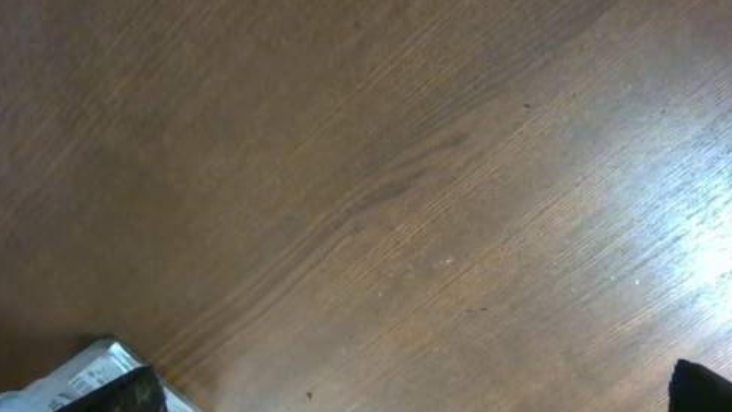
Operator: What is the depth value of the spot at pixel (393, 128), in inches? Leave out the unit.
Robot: 13.0
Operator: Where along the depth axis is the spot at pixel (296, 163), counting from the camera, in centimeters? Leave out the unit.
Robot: 34.2
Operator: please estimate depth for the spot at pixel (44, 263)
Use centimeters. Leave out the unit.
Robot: 38.1
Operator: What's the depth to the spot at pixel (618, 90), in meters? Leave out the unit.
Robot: 0.307
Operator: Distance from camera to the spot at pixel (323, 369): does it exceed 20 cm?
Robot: Yes.
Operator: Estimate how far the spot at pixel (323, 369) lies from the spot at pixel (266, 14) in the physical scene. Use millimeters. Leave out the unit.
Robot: 257
